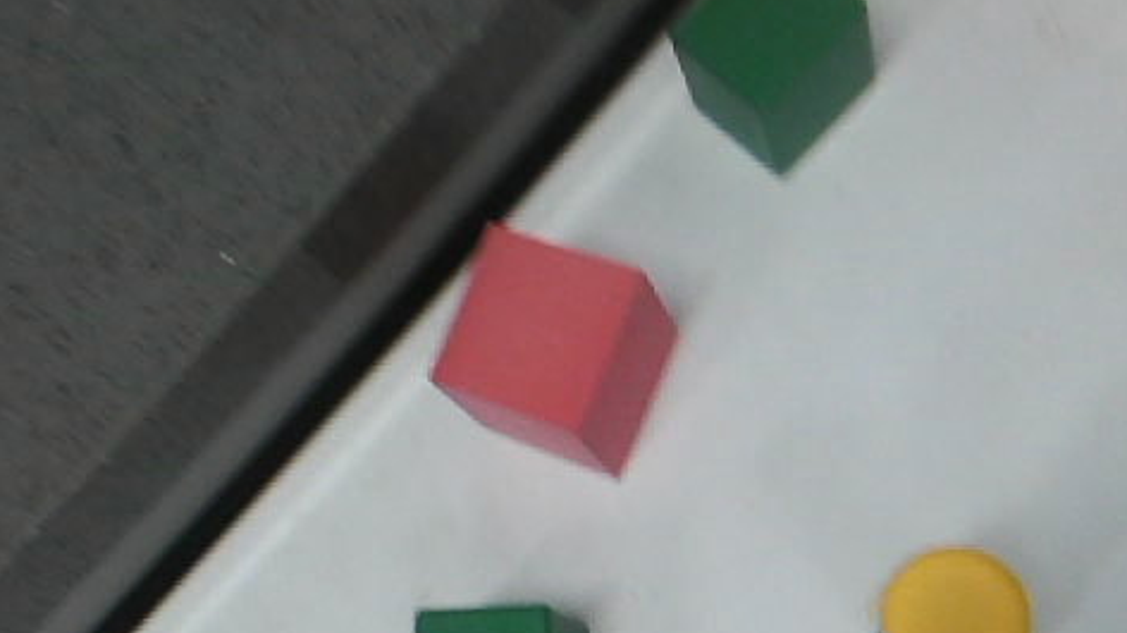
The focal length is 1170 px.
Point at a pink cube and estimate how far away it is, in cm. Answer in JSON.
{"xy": [559, 342], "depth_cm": 39.1}
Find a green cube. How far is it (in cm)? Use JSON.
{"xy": [772, 46], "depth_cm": 40.0}
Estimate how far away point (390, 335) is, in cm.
48.5
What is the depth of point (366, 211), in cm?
41.2
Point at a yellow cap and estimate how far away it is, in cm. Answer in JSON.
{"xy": [958, 619], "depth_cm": 31.6}
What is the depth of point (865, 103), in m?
0.438
